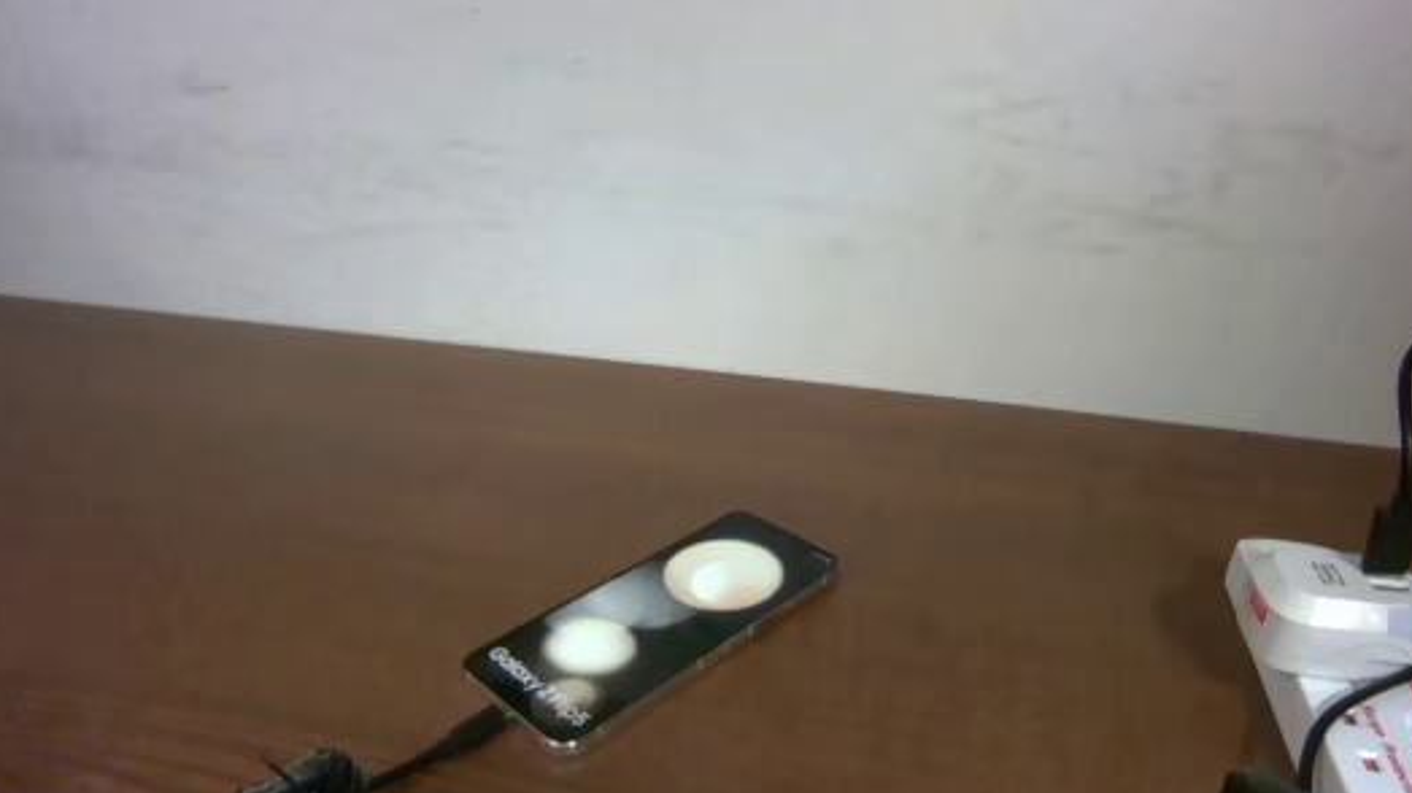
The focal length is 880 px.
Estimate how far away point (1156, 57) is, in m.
0.50
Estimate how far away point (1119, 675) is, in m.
0.37
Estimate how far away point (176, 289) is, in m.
0.68
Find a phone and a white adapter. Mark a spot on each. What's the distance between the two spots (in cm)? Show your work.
Phone: pixel (633, 635), depth: about 36.9 cm
White adapter: pixel (1348, 624), depth: about 32.4 cm
Difference in the image plane: about 27.4 cm
Depth difference = 36.9 - 32.4 = 4.5 cm
Total distance = sqrt(difference in the image plane^2 + depth difference^2) = sqrt(27.4^2 + 4.5^2) = 27.8 cm
